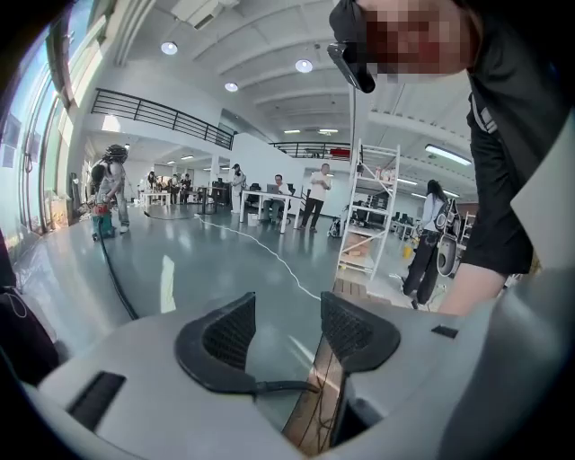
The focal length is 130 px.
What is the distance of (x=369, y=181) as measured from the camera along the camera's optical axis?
6.058 ft

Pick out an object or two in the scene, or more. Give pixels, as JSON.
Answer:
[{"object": "white shelf rack", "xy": [368, 207]}, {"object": "hose", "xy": [112, 274]}]

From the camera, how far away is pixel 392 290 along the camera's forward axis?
1.579 meters

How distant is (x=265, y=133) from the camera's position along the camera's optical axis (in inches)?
317.59

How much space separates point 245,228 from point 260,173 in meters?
3.846

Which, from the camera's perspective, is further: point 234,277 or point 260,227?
point 260,227

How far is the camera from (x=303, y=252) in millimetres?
1878

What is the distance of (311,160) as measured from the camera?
6.087 m

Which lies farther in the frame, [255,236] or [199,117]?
[199,117]

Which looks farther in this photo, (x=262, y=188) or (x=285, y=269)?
(x=262, y=188)

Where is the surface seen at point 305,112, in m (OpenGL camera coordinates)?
(1.089, 6.818, -6.552)

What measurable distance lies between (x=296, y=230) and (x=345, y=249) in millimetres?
1337

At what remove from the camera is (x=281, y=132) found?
927.4 centimetres

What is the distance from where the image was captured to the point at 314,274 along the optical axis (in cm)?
130.3

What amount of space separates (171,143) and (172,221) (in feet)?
12.674

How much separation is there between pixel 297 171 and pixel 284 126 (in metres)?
6.027

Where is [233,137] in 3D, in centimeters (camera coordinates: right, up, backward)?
(-289.1, 487.9, -617.8)

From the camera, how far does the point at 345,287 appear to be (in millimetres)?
1291
